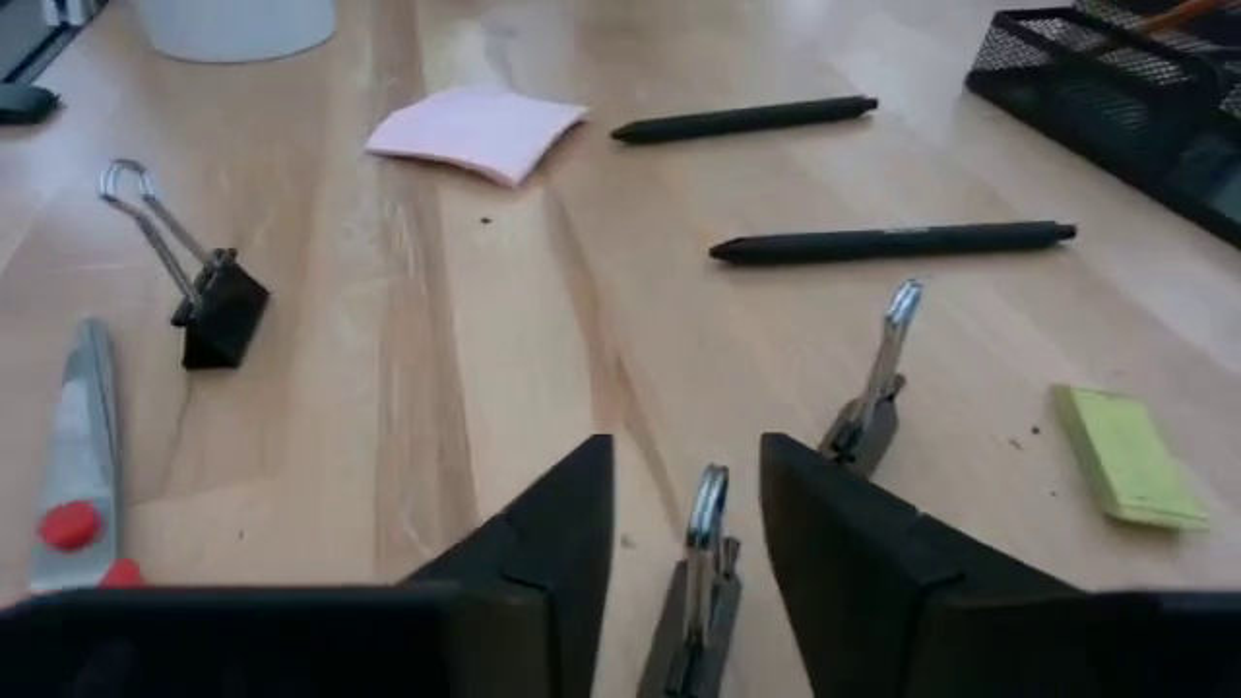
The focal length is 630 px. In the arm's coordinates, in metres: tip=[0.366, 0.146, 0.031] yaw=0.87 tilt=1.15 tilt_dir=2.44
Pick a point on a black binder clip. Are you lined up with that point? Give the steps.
Black binder clip: at (695, 650)
Where the gripper would land if it went straight down: (670, 573)
Error right in the picture ~ 0.003 m
Error up in the picture ~ -0.018 m
Picture right, in the arm's axes = (cos(yaw), sin(yaw)) = (cos(0.87), sin(0.87)) = (0.645, 0.764)
Picture up, in the arm's axes = (-sin(yaw), cos(yaw)) = (-0.764, 0.645)
Move = error right * picture right + error up * picture up = 0.003 * (0.645, 0.764) + (-0.018) * (-0.764, 0.645) = (0.016, -0.009) m
Target = tip + move = (0.366, 0.146) + (0.016, -0.009) = (0.382, 0.137) m
Distance to move = sqrt(0.016**2 + (-0.009)**2) = 0.018 m
Lined up (within 0.02 m)? 0.018 < 0.02, so yes
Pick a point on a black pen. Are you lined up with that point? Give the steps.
Black pen: at (795, 249)
Where the gripper would land if it went straight down: (670, 573)
Error right in the picture ~ 0.051 m
Error up in the picture ~ 0.120 m
Picture right, in the arm's axes = (cos(yaw), sin(yaw)) = (cos(0.87), sin(0.87)) = (0.645, 0.764)
Picture up, in the arm's axes = (-sin(yaw), cos(yaw)) = (-0.764, 0.645)
Move = error right * picture right + error up * picture up = 0.051 * (0.645, 0.764) + 0.120 * (-0.764, 0.645) = (-0.059, 0.116) m
Target = tip + move = (0.366, 0.146) + (-0.059, 0.116) = (0.307, 0.262) m
Distance to move = sqrt((-0.059)**2 + 0.116**2) = 0.130 m
Lined up (within 0.02 m)? 0.130 >= 0.02, so no
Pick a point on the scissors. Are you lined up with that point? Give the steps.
Scissors: at (80, 561)
Where the gripper would land if it went straight down: (670, 573)
Error right in the picture ~ -0.126 m
Error up in the picture ~ -0.003 m
Picture right, in the arm's axes = (cos(yaw), sin(yaw)) = (cos(0.87), sin(0.87)) = (0.645, 0.764)
Picture up, in the arm's axes = (-sin(yaw), cos(yaw)) = (-0.764, 0.645)
Move = error right * picture right + error up * picture up = -0.126 * (0.645, 0.764) + (-0.003) * (-0.764, 0.645) = (-0.079, -0.098) m
Target = tip + move = (0.366, 0.146) + (-0.079, -0.098) = (0.287, 0.048) m
Distance to move = sqrt((-0.079)**2 + (-0.098)**2) = 0.126 m
Lined up (within 0.02 m)? 0.126 >= 0.02, so no
